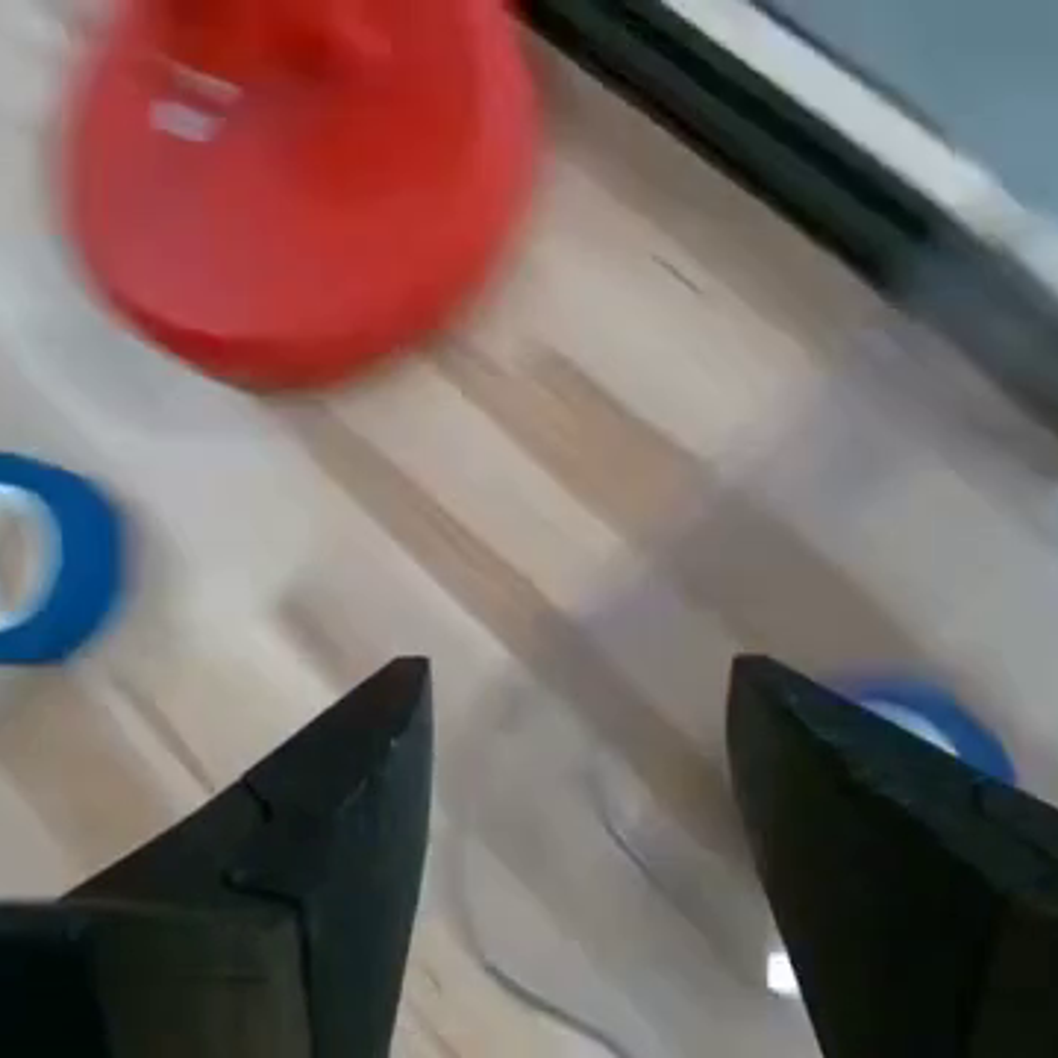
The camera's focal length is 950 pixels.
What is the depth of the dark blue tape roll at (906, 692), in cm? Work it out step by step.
Actual size: about 4.0 cm
Edge pixels: (864, 676), (1010, 757)
Apparent size = sqrt((1010 - 864)^2 + (757 - 676)^2) = 167 px
Distance = focal length * actual size / apparent size = 950 * 4.0 / 167 = 22.8 cm
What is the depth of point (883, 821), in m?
0.07
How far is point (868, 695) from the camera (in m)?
0.23
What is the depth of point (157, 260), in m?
0.27
